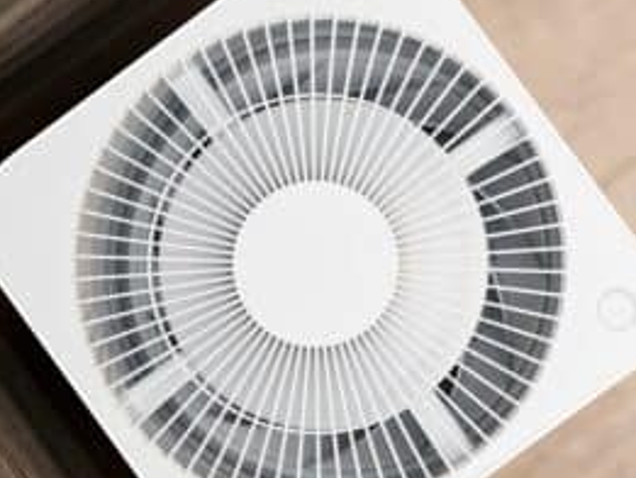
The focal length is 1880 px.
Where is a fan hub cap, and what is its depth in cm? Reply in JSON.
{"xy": [315, 264], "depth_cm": 83.6}
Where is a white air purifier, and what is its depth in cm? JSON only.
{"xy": [318, 264], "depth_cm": 83.6}
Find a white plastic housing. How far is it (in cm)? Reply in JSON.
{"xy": [49, 264], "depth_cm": 85.9}
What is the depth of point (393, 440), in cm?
86.0
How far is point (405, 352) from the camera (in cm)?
84.2
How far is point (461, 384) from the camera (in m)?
0.864
